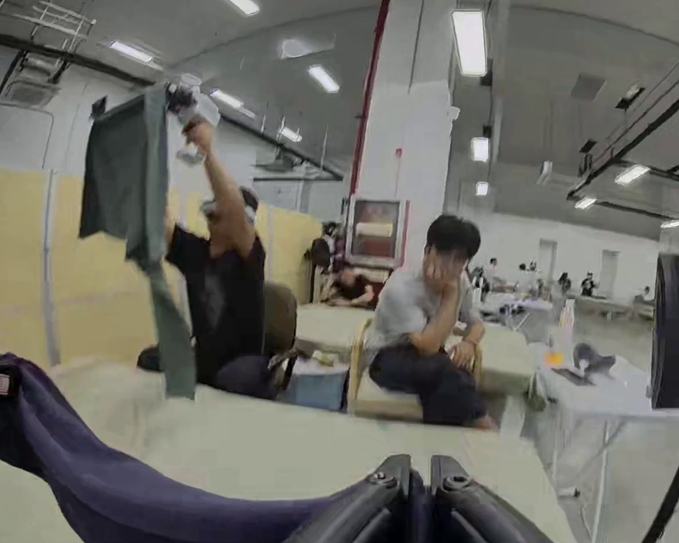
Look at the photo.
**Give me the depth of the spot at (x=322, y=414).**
1.004 m

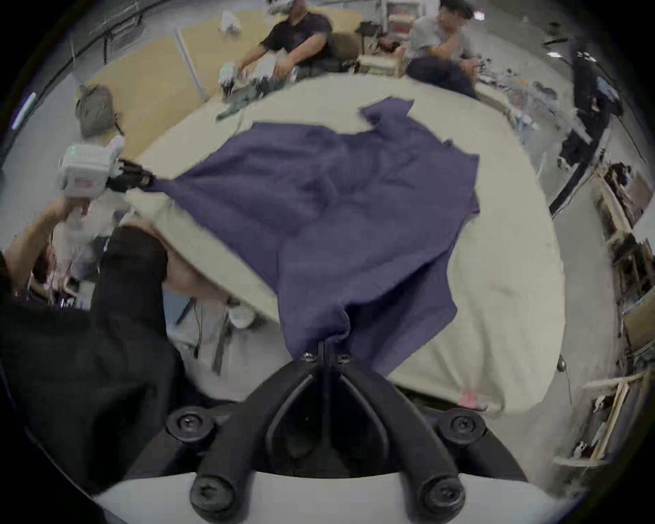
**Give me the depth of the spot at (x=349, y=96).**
0.484 m

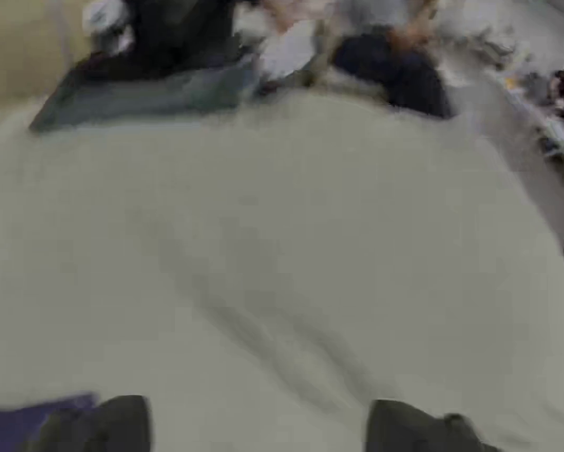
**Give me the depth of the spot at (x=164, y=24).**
0.772 m

